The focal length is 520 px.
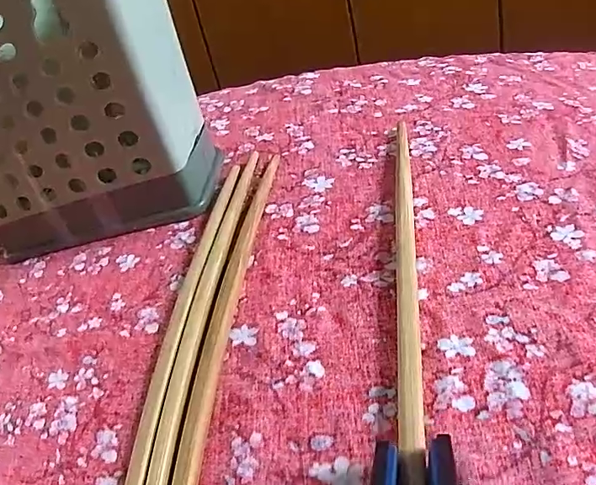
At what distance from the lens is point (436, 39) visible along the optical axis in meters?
1.274

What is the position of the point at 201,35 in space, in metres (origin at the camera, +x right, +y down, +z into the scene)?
(-0.276, -0.552, 1.304)

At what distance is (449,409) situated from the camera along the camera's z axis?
131 millimetres

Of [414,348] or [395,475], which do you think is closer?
[395,475]

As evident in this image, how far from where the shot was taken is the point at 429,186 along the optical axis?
21.1 centimetres

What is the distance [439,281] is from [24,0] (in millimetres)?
192

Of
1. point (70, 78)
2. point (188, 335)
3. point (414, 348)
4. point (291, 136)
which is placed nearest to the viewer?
point (414, 348)

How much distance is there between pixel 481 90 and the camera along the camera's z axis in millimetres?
270

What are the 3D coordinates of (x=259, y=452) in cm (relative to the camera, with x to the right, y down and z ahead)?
(-1.2, 5.7, 13.7)

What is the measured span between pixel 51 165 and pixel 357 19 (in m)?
1.195

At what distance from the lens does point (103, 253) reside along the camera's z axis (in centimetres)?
23.9

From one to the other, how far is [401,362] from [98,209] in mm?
166

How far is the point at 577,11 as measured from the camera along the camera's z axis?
1.159 meters

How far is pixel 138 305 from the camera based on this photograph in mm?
201

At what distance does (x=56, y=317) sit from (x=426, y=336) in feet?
0.516

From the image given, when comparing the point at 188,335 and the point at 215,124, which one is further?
the point at 215,124

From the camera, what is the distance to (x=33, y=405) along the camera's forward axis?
175mm

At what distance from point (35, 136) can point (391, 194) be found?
0.161 m

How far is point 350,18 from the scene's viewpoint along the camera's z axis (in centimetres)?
125.6

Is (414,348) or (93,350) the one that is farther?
(93,350)

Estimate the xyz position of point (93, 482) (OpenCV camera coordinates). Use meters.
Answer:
(-0.068, 0.071, 0.144)

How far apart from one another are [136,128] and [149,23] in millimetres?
44

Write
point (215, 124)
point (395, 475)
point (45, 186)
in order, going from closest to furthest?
point (395, 475) → point (45, 186) → point (215, 124)
